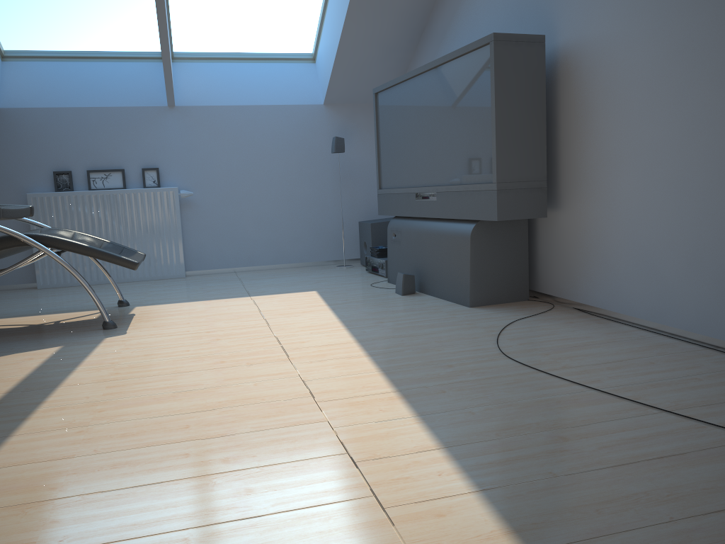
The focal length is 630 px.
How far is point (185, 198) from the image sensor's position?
5612mm

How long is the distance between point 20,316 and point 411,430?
3.17 m

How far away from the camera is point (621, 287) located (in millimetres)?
3000

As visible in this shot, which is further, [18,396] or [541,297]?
[541,297]

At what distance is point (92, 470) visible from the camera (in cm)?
162

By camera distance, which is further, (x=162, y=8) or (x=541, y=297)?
(x=162, y=8)

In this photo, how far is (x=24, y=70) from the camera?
5.34 meters

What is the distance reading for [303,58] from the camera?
600cm

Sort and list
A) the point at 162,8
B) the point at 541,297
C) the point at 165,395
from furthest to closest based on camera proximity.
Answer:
1. the point at 162,8
2. the point at 541,297
3. the point at 165,395

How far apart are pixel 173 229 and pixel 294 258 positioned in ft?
3.68

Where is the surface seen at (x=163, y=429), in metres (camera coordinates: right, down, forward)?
(-0.60, 0.47, 1.89)

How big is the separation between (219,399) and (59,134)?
4.08 meters

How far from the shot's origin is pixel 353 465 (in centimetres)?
158

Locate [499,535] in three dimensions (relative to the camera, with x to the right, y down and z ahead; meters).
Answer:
(0.27, 0.52, 1.23)

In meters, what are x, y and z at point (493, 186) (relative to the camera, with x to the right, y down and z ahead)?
(0.69, -0.45, 3.29)

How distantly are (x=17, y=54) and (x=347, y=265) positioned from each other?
3.37 meters

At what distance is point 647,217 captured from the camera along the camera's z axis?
2.79m

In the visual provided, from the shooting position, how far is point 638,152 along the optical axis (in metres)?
2.81

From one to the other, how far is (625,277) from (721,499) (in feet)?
5.80

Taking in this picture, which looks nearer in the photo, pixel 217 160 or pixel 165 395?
pixel 165 395

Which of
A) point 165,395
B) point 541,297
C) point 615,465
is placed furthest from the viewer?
point 541,297

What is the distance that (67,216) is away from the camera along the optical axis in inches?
207

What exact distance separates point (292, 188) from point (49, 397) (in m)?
3.82
